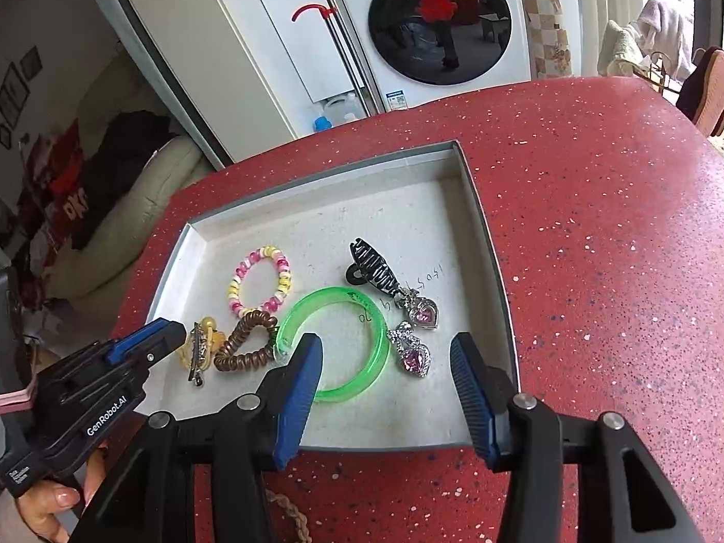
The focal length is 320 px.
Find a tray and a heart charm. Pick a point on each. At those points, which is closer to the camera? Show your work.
Tray: pixel (414, 202), depth ≈ 25.1 cm
Heart charm: pixel (414, 355), depth ≈ 17.1 cm
Compare the depths: 17.1 < 25.1
Answer: heart charm
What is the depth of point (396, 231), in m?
0.238
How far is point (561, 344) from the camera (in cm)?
15.7
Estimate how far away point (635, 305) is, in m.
0.150
